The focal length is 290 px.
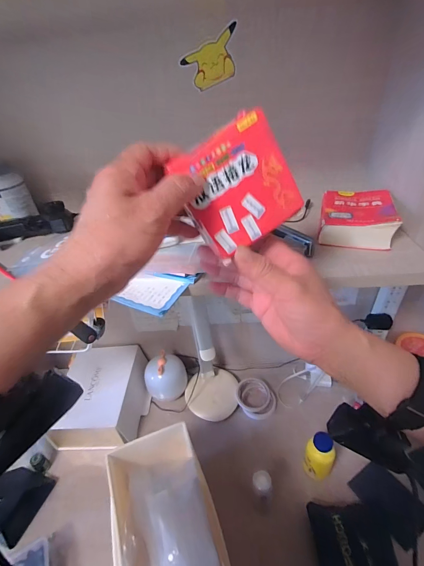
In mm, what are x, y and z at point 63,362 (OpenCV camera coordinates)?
(-423, 227, 831)

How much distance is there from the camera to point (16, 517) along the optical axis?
0.622 meters

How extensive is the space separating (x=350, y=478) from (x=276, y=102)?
2.453 feet

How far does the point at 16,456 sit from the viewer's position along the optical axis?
0.198 m

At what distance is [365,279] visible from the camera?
36.4 centimetres

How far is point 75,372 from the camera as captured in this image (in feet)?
2.602

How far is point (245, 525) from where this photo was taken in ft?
1.991

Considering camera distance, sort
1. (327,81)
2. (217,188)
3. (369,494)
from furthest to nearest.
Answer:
(369,494) → (327,81) → (217,188)

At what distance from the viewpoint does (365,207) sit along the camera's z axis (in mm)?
439

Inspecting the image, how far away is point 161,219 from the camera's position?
0.626 ft

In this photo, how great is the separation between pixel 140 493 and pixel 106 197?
1.857ft

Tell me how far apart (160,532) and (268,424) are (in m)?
0.370

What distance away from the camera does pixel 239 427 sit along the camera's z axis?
28.71 inches

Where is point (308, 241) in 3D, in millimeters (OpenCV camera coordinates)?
(131, -57, 395)

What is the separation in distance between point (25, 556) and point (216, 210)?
69.6cm

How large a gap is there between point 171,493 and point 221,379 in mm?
375

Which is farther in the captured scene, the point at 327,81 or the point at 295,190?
the point at 327,81

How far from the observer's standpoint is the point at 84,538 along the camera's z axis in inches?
23.68

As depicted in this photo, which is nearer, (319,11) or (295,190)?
(295,190)

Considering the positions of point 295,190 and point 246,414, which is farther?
point 246,414

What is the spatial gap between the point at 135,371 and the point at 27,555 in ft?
1.270

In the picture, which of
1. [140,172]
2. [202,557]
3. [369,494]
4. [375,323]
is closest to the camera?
[140,172]

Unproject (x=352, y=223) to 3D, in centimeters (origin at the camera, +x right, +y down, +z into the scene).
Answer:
(19.5, -8.2, 40.5)
